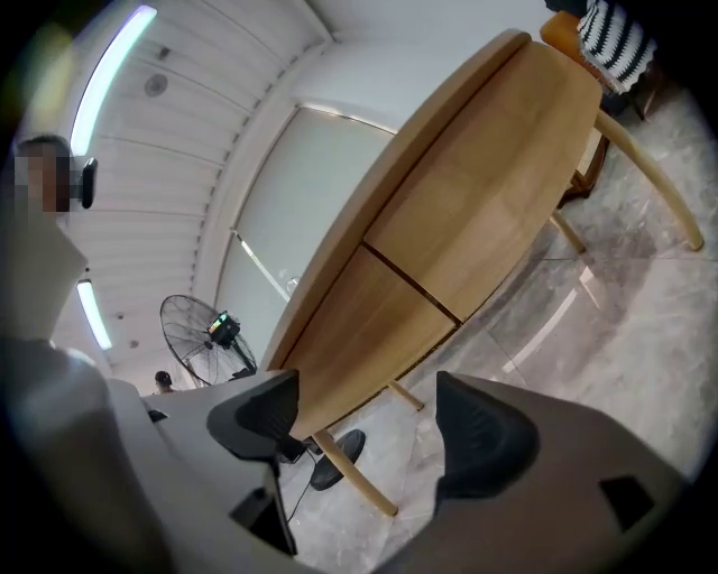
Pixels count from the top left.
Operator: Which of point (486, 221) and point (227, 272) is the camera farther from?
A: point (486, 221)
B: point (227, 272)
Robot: B
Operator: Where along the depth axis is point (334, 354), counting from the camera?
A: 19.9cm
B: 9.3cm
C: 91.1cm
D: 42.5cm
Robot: A
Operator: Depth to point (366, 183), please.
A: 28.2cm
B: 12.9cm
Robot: B
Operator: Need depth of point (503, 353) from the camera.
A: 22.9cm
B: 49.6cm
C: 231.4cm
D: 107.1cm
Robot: B
